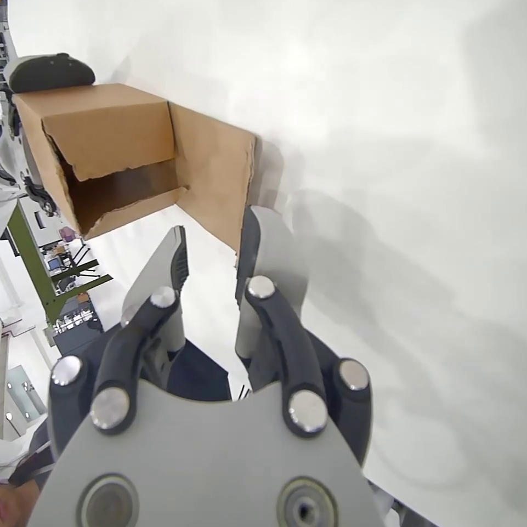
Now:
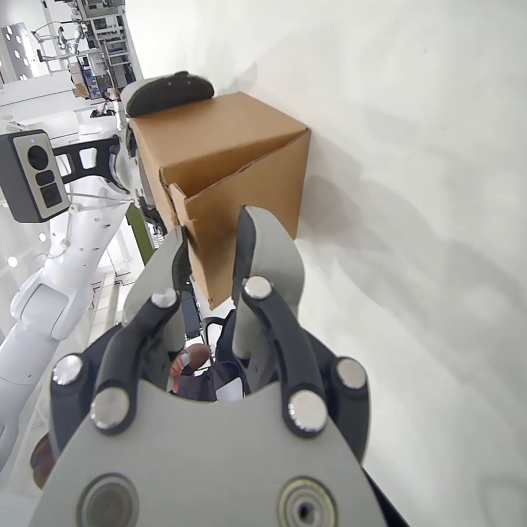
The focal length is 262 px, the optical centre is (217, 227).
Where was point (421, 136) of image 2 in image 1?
[220, 83]
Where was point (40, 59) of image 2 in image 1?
out of view
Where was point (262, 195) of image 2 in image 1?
[134, 146]
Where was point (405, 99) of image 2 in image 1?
[209, 61]
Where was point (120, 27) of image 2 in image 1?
[1, 45]
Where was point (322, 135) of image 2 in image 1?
[174, 100]
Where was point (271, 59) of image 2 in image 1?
[136, 49]
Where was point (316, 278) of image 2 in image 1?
[192, 226]
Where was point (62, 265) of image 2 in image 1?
out of view
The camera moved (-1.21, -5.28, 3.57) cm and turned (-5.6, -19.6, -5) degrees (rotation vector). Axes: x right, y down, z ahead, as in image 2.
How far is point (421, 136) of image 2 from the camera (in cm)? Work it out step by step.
Same point in image 1: (220, 83)
Lens distortion: too large to triangulate
Depth ≈ 7.4 cm
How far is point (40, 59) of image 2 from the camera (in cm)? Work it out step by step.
Same point in image 1: out of view, so can't triangulate
Depth ≈ 498.3 cm
